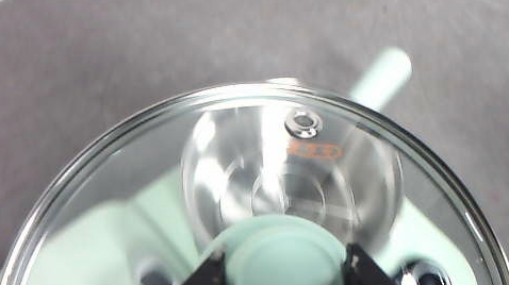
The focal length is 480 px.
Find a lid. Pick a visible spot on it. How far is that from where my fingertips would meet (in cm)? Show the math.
Where the fingertips would meet: pixel (289, 264), depth ≈ 12.3 cm
Lid: pixel (125, 242), depth ≈ 35.0 cm
Ahead = object depth − fingertip depth = 35.0 − 12.3 = 22.7 cm
Right of the fingertips ≈ -11.7 cm
Down from the fingertips ≈ 3.9 cm
Straight-line distance = √(ahead² + right² + down²) = √(22.7² + (-11.7)² + 3.9²) = 25.8 cm
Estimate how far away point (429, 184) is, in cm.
17.2
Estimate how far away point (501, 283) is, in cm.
15.6
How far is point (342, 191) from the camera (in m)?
0.188
